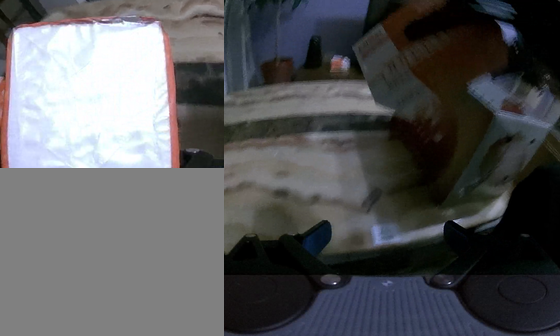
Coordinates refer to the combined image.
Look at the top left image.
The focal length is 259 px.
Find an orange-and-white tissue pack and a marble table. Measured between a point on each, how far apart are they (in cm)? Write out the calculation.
Orange-and-white tissue pack: at (88, 113), depth ~ 9.1 cm
Marble table: at (213, 44), depth ~ 52.4 cm
Offset across the image ~ 27.9 cm
Depth offset = 52.4 - 9.1 = 43.3 cm
Total distance = sqrt(offset across the image**2 + depth offset**2) = sqrt(27.9**2 + 43.3**2) = 51.5 cm
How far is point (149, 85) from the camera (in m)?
0.093
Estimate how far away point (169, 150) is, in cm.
8.7
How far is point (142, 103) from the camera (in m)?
0.091
